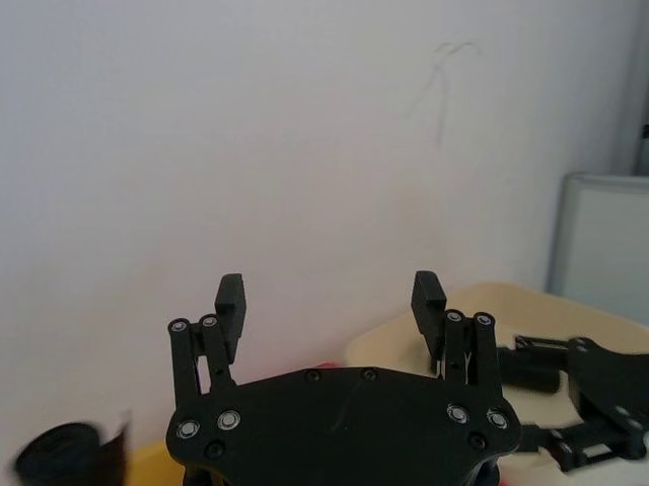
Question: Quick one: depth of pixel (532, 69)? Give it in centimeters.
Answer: Roughly 69.6 cm

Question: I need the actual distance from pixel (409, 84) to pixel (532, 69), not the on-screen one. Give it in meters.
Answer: Roughly 0.322 m

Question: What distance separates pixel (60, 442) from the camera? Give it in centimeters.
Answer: Roughly 24.4 cm

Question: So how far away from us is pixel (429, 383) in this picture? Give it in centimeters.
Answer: Roughly 11.0 cm

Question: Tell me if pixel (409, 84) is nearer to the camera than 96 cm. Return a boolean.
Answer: True

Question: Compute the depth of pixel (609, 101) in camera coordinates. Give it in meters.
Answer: Roughly 0.944 m

